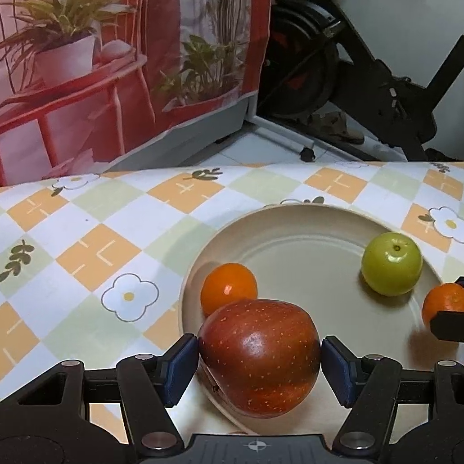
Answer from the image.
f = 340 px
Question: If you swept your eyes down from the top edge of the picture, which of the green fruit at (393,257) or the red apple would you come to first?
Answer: the green fruit

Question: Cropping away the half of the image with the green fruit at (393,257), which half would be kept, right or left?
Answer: left

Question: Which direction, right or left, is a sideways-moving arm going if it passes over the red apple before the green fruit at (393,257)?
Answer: right

